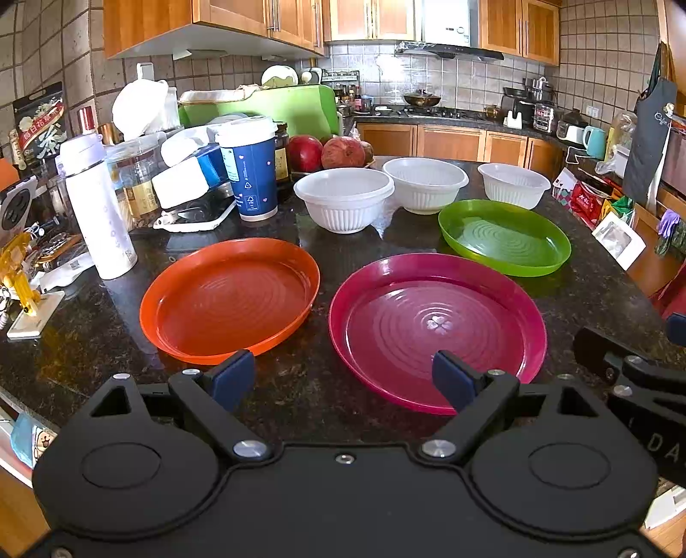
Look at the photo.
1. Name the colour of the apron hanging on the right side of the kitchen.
Dark grey
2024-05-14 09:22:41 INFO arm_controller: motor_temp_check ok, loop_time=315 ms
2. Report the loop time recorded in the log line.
The recorded loop time is 315 ms.
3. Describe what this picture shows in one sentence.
A black robot gripper reaches over a dark kitchen counter holding colourful round plates, white bowls and assorted household items, with wooden cabinets and a stove behind.
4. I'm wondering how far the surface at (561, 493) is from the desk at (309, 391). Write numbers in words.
twenty centimetres
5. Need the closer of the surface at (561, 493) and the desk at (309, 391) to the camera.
the surface at (561, 493)
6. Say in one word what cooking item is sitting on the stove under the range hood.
Pan
